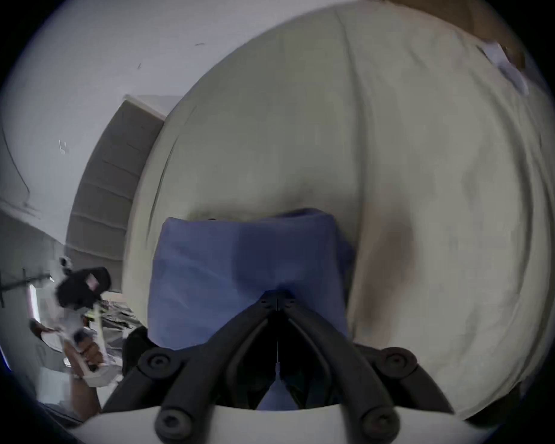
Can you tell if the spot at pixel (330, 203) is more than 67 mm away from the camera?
Yes
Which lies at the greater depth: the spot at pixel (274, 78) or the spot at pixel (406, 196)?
spot at pixel (274, 78)
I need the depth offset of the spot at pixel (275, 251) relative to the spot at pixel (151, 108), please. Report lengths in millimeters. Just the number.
-689
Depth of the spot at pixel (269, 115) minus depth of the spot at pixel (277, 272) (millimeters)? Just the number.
78
